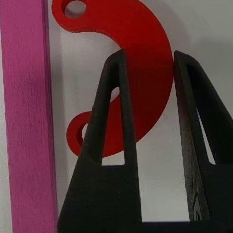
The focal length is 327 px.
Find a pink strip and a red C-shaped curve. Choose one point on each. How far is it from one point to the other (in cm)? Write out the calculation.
Pink strip: at (26, 99), depth ≈ 13.7 cm
Red C-shaped curve: at (132, 20), depth ≈ 12.4 cm
Difference in the image plane ≈ 5.4 cm
Depth difference = 13.7 − 12.4 = 1.3 cm
Straight-line distance = √(difference in the image plane² + depth difference²) = √(5.4² + 1.3²) = 5.6 cm
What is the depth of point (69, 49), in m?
0.14
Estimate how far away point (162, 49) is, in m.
0.12
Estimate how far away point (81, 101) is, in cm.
14.2
